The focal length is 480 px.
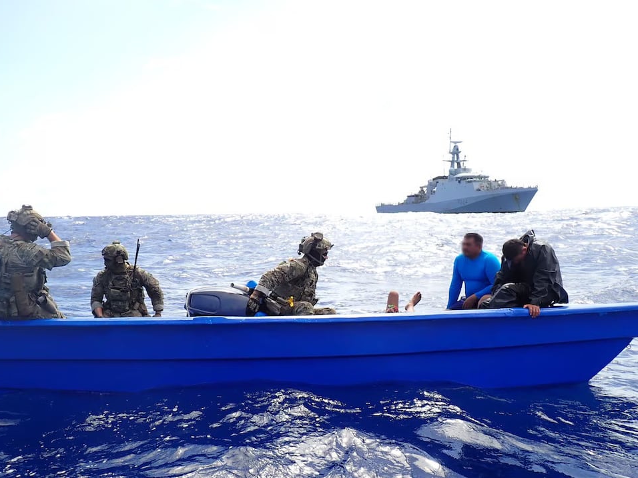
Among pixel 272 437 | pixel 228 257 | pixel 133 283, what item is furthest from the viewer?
pixel 228 257

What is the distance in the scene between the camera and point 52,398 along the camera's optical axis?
4785mm

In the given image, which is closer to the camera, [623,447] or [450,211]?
[623,447]

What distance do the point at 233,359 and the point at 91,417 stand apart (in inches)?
56.2

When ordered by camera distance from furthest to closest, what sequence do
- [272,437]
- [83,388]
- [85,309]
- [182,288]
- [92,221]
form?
[92,221]
[182,288]
[85,309]
[83,388]
[272,437]

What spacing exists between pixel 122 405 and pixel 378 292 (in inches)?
355

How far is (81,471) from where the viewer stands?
347 cm

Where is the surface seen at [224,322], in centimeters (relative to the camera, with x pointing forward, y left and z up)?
(463, 93, -82)

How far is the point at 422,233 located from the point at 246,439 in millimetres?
33915

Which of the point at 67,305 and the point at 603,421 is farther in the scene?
the point at 67,305

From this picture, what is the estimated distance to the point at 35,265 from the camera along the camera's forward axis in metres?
4.61

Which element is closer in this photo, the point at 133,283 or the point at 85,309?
the point at 133,283

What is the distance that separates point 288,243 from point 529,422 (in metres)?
24.8

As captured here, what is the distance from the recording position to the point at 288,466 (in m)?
3.66

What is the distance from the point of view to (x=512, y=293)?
5.21 metres

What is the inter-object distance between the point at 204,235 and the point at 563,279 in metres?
26.6

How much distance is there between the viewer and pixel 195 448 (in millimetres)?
3882

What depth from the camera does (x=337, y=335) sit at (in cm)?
490

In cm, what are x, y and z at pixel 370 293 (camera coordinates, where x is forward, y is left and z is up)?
(1289, -134, -144)

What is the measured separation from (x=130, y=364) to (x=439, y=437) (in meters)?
3.07

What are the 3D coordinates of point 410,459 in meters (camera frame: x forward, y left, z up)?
(3.83, -0.72, -1.73)

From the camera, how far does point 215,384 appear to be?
195 inches

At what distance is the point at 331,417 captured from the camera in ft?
14.8
